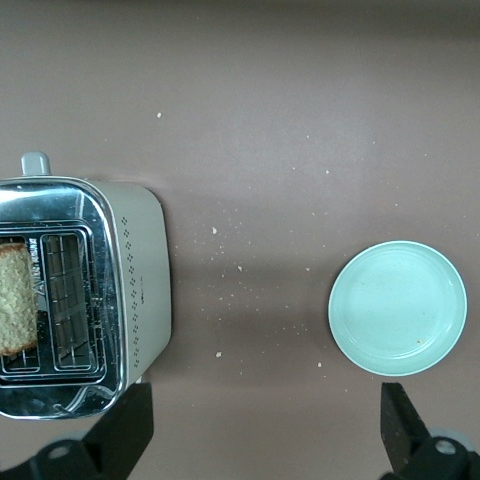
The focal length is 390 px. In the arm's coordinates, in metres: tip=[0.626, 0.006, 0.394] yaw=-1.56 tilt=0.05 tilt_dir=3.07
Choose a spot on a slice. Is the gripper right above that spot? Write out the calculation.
Slice: pixel (3, 314)
Where the gripper would land: (286, 249)
Offset right in the image ≈ -0.267 m
Offset up in the image ≈ -0.027 m
Image right, in the arm's axes = (cos(yaw), sin(yaw)) = (cos(-1.56), sin(-1.56)) = (0.011, -1.000)
Image up, in the arm's axes = (-sin(yaw), cos(yaw)) = (1.000, 0.011)
Move = offset right × image right + offset up × image up = -0.267 × (0.011, -1.000) + (-0.027) × (1.000, 0.011) = (-0.030, 0.267) m
Target = tip + move = (0.626, 0.006) + (-0.030, 0.267) = (0.596, 0.273) m
Length of the move = √((-0.030)² + 0.267²) = 0.269 m
Lined up (within 0.02 m)? 0.269 ≥ 0.02, so no
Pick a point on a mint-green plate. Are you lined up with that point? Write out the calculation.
Mint-green plate: pixel (399, 295)
Where the gripper would land: (286, 249)
Offset right in the image ≈ 0.163 m
Offset up in the image ≈ -0.071 m
Image right, in the arm's axes = (cos(yaw), sin(yaw)) = (cos(-1.56), sin(-1.56)) = (0.011, -1.000)
Image up, in the arm's axes = (-sin(yaw), cos(yaw)) = (1.000, 0.011)
Move = offset right × image right + offset up × image up = 0.163 × (0.011, -1.000) + (-0.071) × (1.000, 0.011) = (-0.069, -0.164) m
Target = tip + move = (0.626, 0.006) + (-0.069, -0.164) = (0.557, -0.158) m
Length of the move = √((-0.069)² + (-0.164)²) = 0.178 m
Lined up (within 0.02 m)? 0.178 ≥ 0.02, so no
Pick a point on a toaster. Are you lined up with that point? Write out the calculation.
Toaster: pixel (94, 237)
Where the gripper would land: (286, 249)
Offset right in the image ≈ -0.183 m
Offset up in the image ≈ 0.044 m
Image right, in the arm's axes = (cos(yaw), sin(yaw)) = (cos(-1.56), sin(-1.56)) = (0.011, -1.000)
Image up, in the arm's axes = (-sin(yaw), cos(yaw)) = (1.000, 0.011)
Move = offset right × image right + offset up × image up = -0.183 × (0.011, -1.000) + 0.044 × (1.000, 0.011) = (0.042, 0.183) m
Target = tip + move = (0.626, 0.006) + (0.042, 0.183) = (0.668, 0.189) m
Length of the move = √(0.042² + 0.183²) = 0.188 m
Lined up (within 0.02 m)? 0.188 ≥ 0.02, so no
